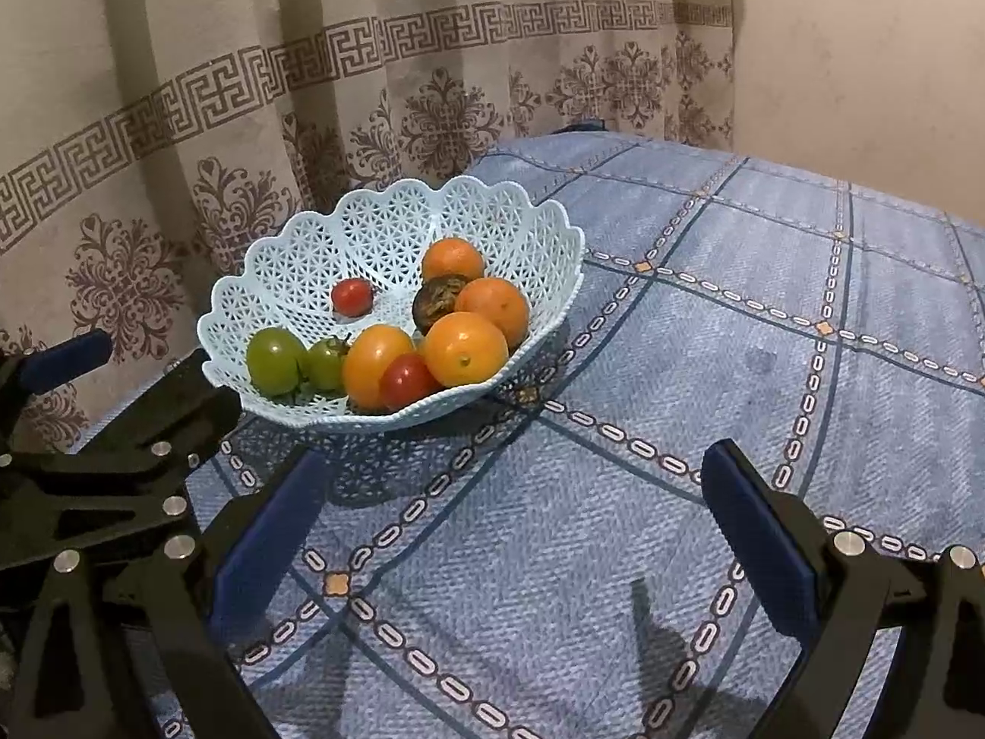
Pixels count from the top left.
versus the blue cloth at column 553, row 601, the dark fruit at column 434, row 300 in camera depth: farther
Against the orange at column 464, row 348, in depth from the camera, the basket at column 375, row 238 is farther.
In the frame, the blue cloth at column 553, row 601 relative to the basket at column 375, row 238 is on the right.
